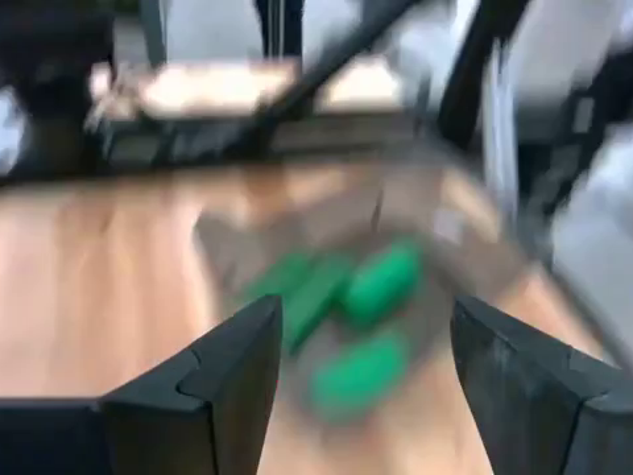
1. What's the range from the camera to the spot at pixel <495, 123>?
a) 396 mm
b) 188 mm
a
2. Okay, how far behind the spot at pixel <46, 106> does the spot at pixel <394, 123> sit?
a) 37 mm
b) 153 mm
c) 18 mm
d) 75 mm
b
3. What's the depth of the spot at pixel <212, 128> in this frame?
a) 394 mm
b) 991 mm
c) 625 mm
a
